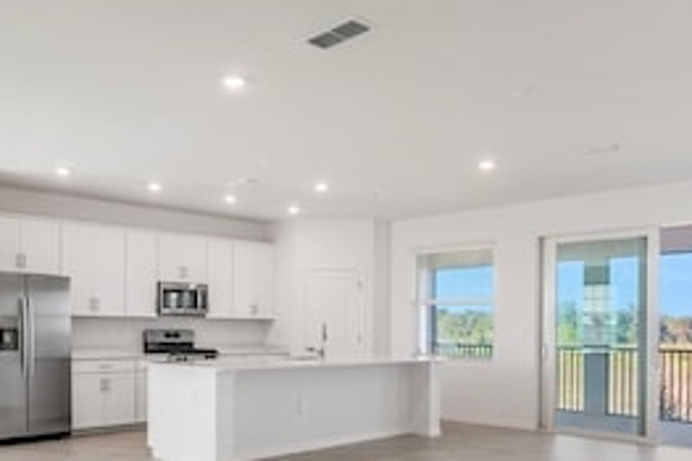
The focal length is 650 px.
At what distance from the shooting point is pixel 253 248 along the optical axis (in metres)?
9.11

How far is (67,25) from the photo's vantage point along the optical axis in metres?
3.22

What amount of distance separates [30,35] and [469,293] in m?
6.48

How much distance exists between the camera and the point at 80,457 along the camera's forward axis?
559 cm

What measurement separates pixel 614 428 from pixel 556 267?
1932 millimetres

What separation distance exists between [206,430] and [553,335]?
14.8ft

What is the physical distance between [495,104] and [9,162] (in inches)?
170

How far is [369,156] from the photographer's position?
5.88 meters

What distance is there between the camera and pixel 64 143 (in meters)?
5.35

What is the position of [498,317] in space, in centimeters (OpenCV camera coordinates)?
(184, 114, 824)

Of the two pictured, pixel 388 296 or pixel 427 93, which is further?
pixel 388 296

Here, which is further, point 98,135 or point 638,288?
point 638,288

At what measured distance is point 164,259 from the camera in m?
8.06

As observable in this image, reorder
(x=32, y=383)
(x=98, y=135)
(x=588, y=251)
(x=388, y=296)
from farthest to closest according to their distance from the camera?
(x=388, y=296) > (x=588, y=251) > (x=32, y=383) > (x=98, y=135)

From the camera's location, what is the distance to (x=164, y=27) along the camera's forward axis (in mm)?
3273

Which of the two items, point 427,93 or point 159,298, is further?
point 159,298

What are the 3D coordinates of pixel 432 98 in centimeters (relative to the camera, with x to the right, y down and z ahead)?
(52, -80, 442)

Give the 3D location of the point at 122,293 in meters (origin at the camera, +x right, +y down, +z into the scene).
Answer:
(-2.73, 0.80, 7.60)

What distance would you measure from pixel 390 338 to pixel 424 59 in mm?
5828

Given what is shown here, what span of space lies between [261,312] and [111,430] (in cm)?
270

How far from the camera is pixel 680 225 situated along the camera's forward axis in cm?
716

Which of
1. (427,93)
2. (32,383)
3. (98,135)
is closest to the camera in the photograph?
(427,93)

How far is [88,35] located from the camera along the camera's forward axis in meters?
3.34
